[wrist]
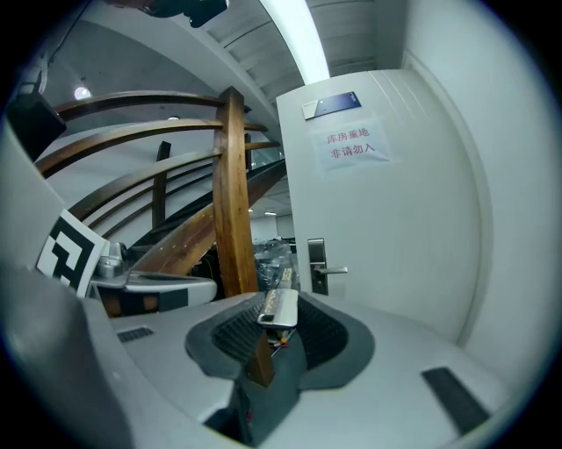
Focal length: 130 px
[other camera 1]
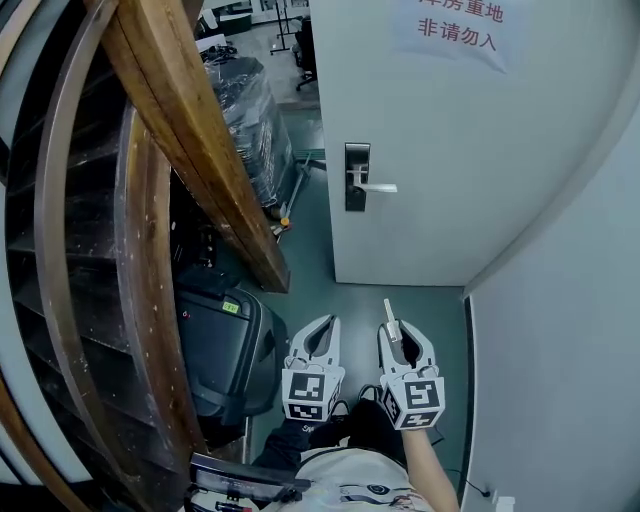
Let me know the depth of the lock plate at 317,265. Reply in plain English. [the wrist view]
Estimated at 0.539 m.
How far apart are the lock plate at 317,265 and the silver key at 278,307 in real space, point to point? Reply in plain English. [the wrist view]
0.481 m or so.
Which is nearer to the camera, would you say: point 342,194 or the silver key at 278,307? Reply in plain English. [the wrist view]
The silver key at 278,307 is closer.
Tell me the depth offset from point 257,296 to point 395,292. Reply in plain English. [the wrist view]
About 0.301 m.
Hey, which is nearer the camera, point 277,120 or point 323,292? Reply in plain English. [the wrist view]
Point 323,292 sits closer.
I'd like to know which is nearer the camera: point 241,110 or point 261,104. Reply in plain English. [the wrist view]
The nearer one is point 241,110.
